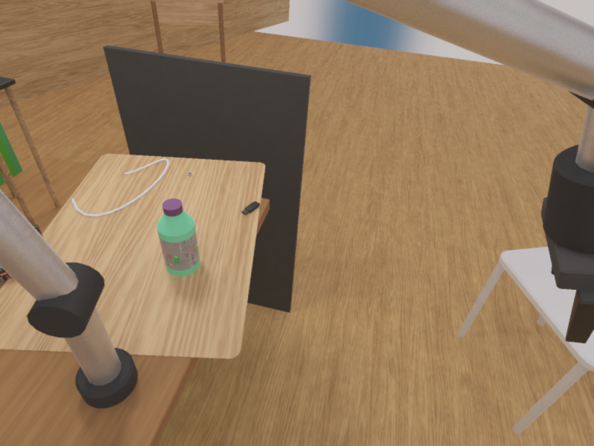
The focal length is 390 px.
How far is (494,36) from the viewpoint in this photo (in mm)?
245

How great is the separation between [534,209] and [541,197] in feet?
0.57

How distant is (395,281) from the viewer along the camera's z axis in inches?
71.06

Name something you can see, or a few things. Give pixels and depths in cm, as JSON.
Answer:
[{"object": "bottle", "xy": [178, 239], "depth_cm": 61.8}]

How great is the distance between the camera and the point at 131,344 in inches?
22.36

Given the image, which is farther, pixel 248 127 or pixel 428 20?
pixel 248 127

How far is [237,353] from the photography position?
568 millimetres

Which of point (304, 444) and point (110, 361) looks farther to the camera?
point (304, 444)

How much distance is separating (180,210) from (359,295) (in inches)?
49.62

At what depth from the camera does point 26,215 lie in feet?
2.36

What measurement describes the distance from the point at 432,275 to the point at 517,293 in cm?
38.5

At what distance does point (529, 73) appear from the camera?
0.901 ft

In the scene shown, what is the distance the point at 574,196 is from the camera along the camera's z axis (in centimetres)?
33.0

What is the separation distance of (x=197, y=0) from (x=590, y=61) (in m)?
2.46

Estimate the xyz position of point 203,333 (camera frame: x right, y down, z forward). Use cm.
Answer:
(-14.2, 16.8, 59.0)

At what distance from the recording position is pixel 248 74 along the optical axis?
102.4 cm

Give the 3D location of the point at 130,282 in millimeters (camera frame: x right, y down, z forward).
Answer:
(-282, 101, 655)

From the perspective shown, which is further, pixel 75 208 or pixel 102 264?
pixel 75 208
